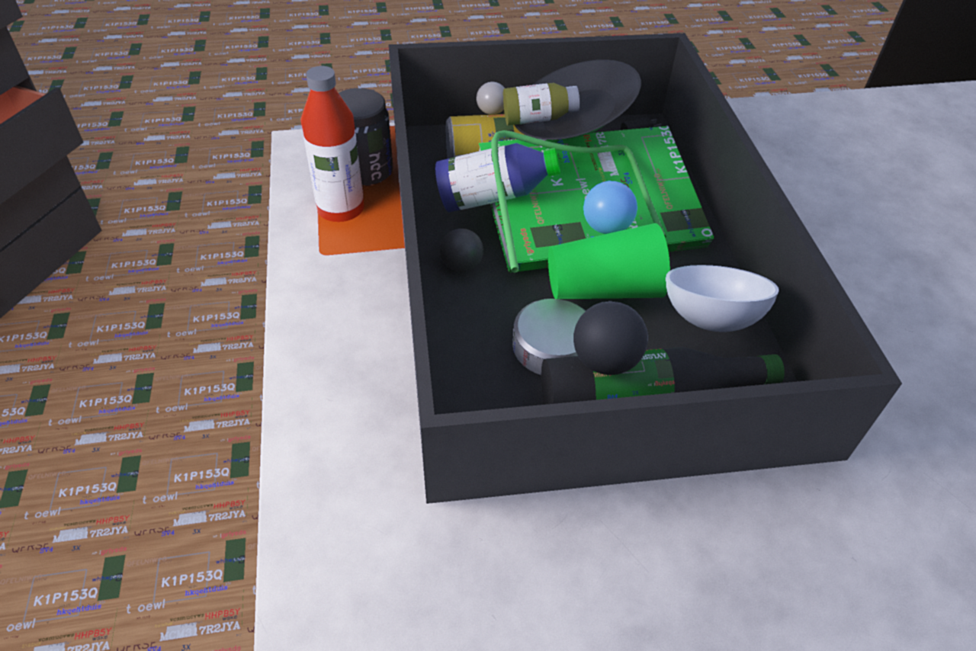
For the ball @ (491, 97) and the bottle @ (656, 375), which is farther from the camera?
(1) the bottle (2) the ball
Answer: (2)
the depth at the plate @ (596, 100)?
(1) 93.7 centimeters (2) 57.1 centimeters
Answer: (1)
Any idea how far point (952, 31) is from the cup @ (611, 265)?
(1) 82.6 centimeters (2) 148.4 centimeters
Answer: (2)
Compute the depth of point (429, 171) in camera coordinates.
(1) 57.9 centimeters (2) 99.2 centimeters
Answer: (2)
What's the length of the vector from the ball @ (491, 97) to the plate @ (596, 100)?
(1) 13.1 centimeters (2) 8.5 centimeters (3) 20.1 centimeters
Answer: (1)
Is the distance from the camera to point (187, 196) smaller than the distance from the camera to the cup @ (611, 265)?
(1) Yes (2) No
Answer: (2)
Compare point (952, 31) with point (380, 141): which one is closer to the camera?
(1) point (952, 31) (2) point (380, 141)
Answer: (2)
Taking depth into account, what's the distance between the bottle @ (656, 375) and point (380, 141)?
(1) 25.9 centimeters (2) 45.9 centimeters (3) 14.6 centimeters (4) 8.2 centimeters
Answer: (2)
